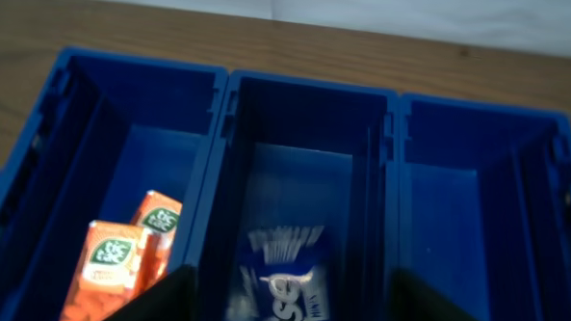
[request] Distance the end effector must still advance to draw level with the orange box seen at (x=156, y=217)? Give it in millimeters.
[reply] 87
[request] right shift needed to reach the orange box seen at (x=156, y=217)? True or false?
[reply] false
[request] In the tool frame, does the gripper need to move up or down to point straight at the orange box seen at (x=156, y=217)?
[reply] down
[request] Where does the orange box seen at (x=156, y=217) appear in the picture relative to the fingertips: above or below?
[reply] above
